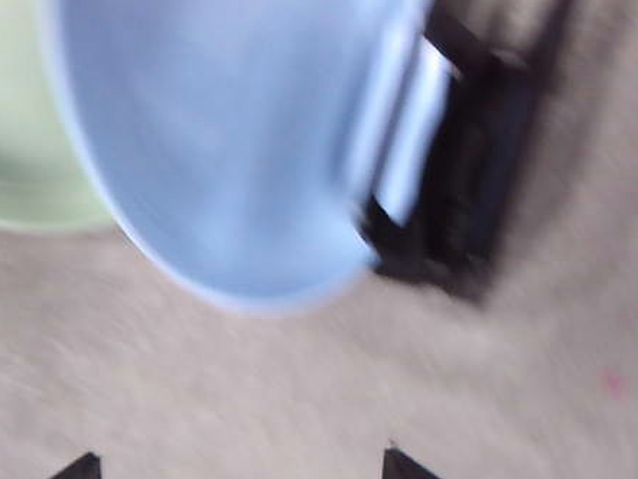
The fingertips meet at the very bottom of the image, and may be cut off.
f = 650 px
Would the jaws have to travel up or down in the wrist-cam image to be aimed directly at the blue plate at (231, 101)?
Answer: Nudge it up.
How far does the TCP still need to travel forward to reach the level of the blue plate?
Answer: It's 6.8 inches.
